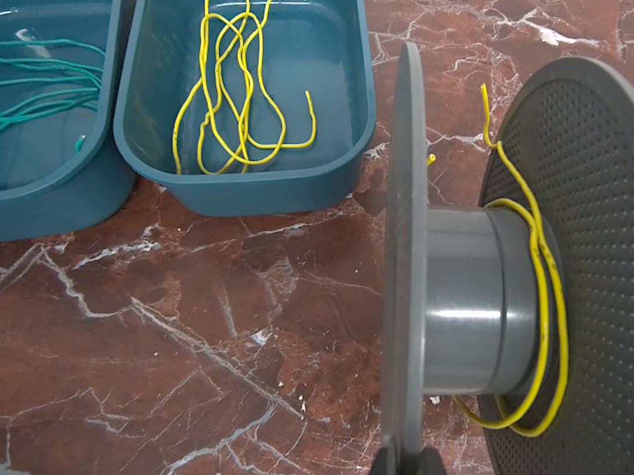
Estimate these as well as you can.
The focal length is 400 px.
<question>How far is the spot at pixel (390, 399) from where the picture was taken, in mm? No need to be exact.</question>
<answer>105 mm</answer>
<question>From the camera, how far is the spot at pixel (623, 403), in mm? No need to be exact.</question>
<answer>90 mm</answer>
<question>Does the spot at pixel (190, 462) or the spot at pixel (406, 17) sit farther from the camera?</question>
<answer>the spot at pixel (406, 17)</answer>
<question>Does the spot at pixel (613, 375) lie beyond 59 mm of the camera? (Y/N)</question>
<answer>Y</answer>
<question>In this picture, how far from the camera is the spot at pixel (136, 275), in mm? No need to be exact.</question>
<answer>313 mm</answer>
